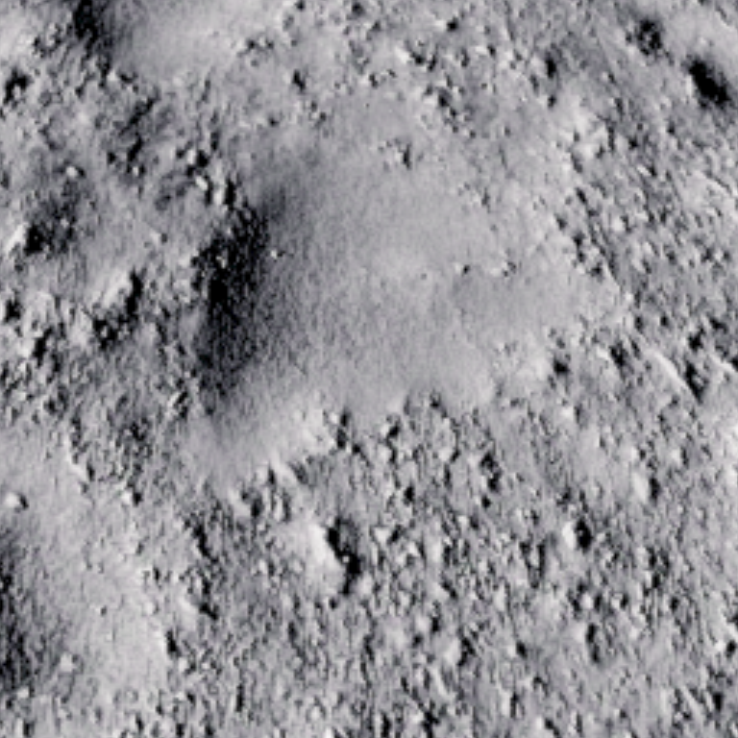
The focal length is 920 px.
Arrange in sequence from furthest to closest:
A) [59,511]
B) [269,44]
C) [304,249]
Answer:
[269,44], [304,249], [59,511]

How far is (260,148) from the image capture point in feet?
12.2

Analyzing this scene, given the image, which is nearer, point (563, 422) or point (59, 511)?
point (59, 511)

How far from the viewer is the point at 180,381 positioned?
10.2 ft

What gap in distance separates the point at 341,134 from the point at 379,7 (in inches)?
35.6

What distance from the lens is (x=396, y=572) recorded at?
3.09 meters

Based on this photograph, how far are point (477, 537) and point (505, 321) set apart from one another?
2.90 ft

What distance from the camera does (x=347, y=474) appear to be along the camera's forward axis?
3186mm

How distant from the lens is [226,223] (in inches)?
138

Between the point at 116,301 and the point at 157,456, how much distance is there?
1.95 feet

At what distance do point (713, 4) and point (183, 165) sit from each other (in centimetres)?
321

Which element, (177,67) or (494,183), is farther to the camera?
(494,183)

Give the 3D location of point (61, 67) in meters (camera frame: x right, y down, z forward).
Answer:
(-1.29, -1.27, 3.58)

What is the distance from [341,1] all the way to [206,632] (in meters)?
2.99

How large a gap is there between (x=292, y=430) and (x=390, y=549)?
48cm

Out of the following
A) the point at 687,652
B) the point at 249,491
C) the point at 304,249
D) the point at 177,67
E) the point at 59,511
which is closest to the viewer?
the point at 59,511

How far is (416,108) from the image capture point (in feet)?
13.5

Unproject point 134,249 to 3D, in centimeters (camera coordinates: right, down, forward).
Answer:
(-88, -45, 330)

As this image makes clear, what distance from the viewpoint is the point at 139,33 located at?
3.82 meters

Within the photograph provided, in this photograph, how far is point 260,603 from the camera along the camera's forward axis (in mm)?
2890

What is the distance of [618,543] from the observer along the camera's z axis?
3.42 metres

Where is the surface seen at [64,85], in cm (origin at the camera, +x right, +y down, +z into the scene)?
(-126, -118, 355)

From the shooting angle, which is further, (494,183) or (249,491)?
(494,183)
